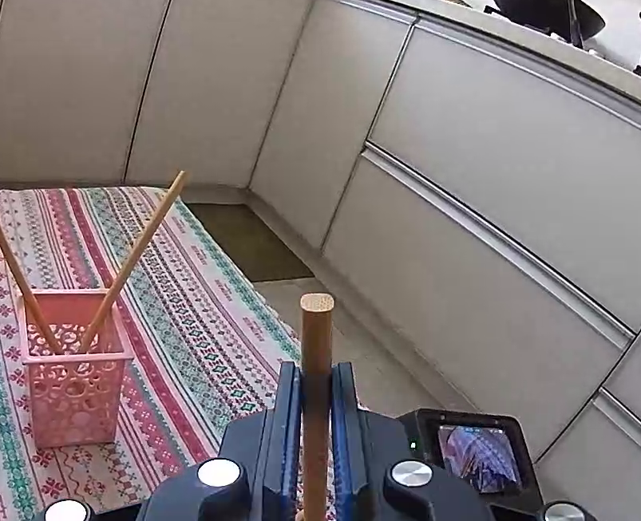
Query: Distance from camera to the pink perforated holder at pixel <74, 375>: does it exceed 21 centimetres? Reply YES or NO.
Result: YES
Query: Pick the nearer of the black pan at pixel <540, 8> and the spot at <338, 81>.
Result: The black pan at pixel <540, 8>
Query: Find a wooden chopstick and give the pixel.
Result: <316, 455>
